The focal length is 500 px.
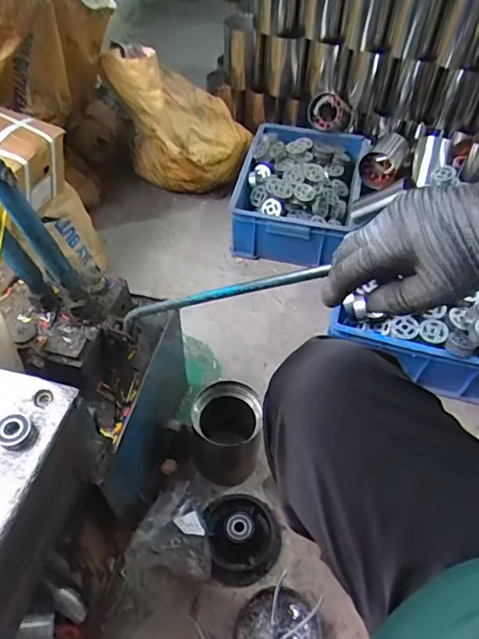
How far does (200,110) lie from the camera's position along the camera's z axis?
1395mm

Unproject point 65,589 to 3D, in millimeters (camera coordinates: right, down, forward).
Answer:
(-264, 409, 748)

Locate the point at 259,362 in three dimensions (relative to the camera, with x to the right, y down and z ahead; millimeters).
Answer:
(46, 97, 1120)

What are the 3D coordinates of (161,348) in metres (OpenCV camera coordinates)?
(-0.129, 0.048, 0.824)

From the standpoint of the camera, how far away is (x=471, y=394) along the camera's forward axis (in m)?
1.011

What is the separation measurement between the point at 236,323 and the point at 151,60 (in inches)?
23.38

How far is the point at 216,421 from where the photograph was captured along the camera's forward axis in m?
0.943

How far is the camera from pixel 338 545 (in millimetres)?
454

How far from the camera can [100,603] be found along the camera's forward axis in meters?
0.768

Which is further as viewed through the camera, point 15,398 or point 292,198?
point 292,198

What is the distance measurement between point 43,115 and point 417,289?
1.054 metres

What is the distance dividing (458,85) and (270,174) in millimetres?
614

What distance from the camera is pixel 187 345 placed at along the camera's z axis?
1112mm

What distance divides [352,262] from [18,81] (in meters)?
1.028

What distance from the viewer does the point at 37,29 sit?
985mm

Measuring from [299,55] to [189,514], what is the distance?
51.08 inches

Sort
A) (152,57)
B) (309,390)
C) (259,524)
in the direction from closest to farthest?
(309,390), (259,524), (152,57)

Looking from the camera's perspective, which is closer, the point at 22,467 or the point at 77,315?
the point at 22,467

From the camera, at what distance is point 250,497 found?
0.883 m

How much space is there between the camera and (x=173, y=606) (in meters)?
0.779

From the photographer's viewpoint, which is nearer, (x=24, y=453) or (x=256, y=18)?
(x=24, y=453)

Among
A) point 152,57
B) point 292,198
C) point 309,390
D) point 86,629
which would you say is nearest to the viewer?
point 309,390

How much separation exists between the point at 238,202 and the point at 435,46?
0.726 meters
